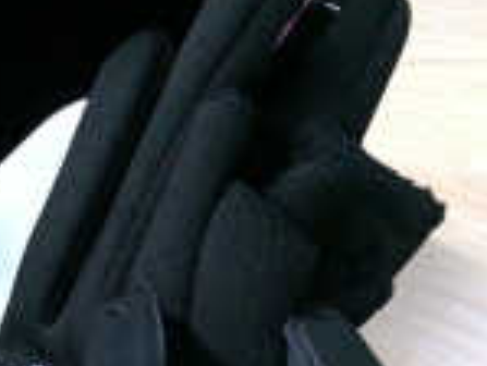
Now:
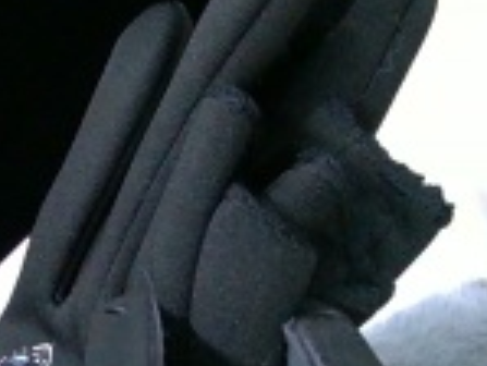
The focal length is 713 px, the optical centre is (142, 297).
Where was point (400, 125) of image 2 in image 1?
hidden
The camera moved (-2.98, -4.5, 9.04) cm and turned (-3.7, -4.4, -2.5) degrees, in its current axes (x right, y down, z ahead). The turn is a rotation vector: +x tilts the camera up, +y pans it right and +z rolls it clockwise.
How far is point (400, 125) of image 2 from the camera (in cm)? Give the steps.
Match in image 1: hidden, so can't triangulate
Depth ≈ 36.2 cm
